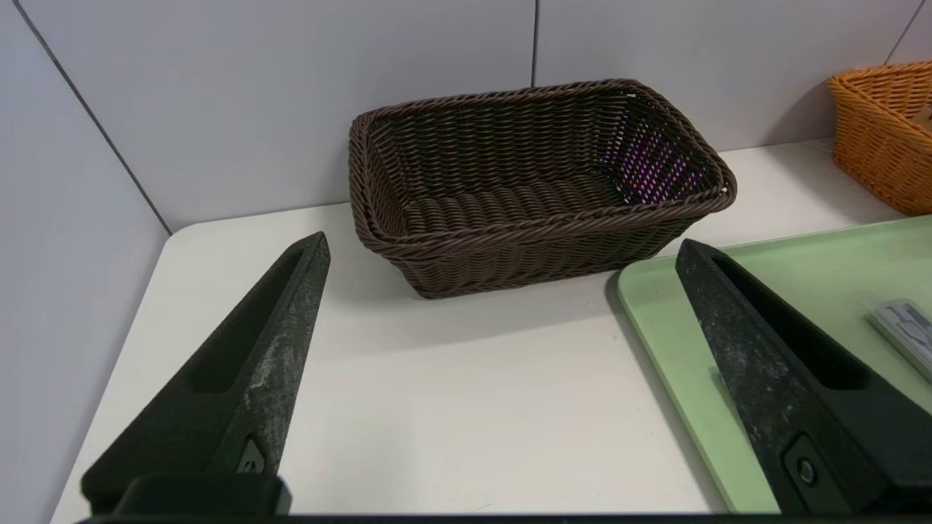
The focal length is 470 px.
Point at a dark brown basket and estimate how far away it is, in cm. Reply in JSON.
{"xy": [539, 181], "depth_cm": 51.5}
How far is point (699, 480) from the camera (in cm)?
30.1
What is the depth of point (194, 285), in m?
0.45
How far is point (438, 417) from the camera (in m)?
0.34
